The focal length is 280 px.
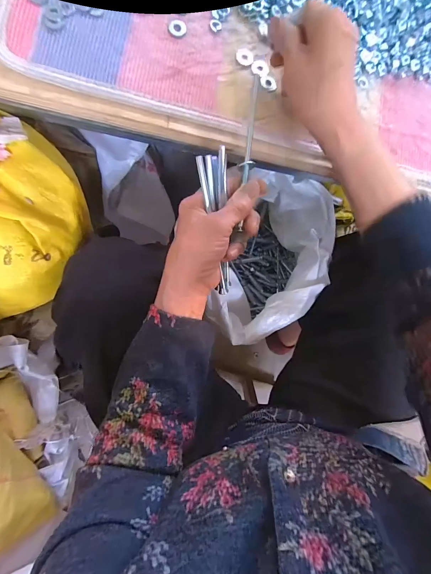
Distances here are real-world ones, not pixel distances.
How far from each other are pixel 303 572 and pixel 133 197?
55.7 cm

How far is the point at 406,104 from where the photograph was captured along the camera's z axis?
35.4 cm

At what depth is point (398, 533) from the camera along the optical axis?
0.582 feet

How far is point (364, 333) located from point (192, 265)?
0.937ft

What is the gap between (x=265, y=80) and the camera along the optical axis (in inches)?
12.68

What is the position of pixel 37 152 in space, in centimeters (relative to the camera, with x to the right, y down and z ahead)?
(-22.3, -16.8, 35.6)

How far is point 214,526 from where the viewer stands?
192 mm

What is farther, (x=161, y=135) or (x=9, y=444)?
(x=9, y=444)

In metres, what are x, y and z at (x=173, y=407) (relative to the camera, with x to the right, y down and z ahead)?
(-0.041, 0.119, 0.280)

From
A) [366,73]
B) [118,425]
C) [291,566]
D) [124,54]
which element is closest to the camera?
[291,566]

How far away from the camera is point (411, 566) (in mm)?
160

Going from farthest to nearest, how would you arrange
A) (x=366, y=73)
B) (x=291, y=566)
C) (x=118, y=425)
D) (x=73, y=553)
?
(x=366, y=73) → (x=118, y=425) → (x=73, y=553) → (x=291, y=566)

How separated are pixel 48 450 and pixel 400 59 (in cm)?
70.5

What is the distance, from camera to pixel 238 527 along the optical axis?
0.632 ft

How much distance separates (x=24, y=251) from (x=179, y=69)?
0.273m

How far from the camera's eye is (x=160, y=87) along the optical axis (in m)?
0.303

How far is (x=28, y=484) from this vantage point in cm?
37.6

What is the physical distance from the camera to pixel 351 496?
0.659 ft

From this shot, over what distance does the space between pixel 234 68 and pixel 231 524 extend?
426mm

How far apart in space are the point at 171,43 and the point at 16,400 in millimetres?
521

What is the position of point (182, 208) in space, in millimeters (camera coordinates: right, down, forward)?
(-33, -78, 284)

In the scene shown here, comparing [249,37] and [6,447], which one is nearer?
[249,37]
